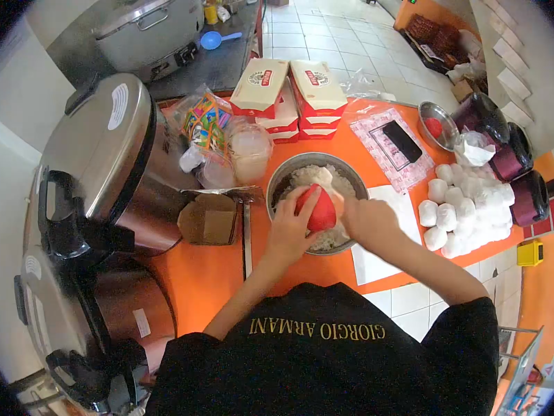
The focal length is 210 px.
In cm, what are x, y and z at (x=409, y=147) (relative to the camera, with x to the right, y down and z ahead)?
(48.8, -22.6, 65.0)

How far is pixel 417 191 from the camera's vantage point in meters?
0.591

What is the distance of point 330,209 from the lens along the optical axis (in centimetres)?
36.6

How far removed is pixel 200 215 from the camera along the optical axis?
1.837 feet

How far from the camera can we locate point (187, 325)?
2.069ft

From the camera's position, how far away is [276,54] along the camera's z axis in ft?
6.667

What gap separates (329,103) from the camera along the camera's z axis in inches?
17.93

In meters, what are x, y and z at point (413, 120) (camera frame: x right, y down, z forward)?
(0.552, -0.358, 0.678)

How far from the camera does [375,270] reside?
54.5 cm

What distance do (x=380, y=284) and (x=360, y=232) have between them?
13.62 inches

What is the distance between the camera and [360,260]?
56.1 cm

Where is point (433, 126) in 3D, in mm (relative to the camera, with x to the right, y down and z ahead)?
(636, -336, 648)

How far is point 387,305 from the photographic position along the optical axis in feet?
4.296

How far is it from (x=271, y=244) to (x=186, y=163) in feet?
0.867
